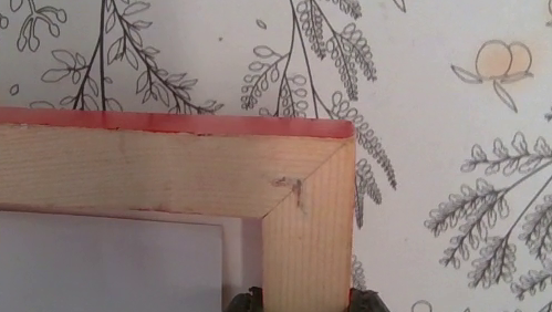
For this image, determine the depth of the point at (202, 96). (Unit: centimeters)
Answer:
12.4
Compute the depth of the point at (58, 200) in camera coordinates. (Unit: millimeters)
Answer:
92
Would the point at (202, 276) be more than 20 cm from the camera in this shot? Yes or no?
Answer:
no
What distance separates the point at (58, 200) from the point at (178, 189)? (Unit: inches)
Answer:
0.9
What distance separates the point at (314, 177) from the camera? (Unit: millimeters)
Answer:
88
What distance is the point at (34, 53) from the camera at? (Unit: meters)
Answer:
0.126
